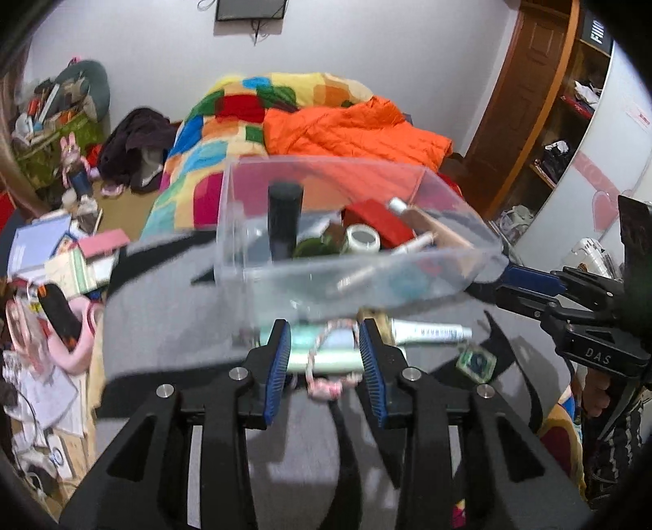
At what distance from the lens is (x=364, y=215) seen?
0.268 metres

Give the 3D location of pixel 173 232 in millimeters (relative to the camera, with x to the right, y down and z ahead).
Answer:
(-178, -36, 252)

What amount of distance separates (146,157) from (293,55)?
1167 millimetres

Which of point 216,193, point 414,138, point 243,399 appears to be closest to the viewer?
point 243,399

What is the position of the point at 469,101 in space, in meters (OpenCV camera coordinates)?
(1.308, -1.484, 1.659)

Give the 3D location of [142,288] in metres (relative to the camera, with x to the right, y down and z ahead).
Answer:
(-0.176, 0.024, 0.191)

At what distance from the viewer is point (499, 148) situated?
1656mm

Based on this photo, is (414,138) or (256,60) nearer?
(414,138)

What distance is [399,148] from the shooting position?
537mm

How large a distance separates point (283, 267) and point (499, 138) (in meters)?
2.418

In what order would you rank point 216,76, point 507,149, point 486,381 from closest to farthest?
point 486,381, point 216,76, point 507,149

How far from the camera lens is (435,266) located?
19.3 cm

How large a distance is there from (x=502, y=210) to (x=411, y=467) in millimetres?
1762

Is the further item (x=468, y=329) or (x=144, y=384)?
(x=468, y=329)

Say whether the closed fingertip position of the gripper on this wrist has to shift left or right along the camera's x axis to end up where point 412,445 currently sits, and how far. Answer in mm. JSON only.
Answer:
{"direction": "right", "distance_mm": 22}

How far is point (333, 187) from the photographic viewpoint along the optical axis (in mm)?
290

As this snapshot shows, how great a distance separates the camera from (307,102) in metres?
0.733

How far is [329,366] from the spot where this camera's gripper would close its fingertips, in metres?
0.050

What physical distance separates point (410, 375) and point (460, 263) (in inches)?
6.51

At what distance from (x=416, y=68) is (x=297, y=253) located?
6.571 feet

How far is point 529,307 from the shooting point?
0.430ft

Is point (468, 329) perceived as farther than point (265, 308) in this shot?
Yes

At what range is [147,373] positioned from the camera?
0.138 metres

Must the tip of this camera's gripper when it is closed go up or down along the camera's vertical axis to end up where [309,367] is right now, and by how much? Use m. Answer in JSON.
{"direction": "down", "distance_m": 0.035}

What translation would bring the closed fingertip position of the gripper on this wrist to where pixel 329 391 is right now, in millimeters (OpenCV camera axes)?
(2, 50, 19)

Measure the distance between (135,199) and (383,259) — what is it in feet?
2.797

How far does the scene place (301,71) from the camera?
4.189ft
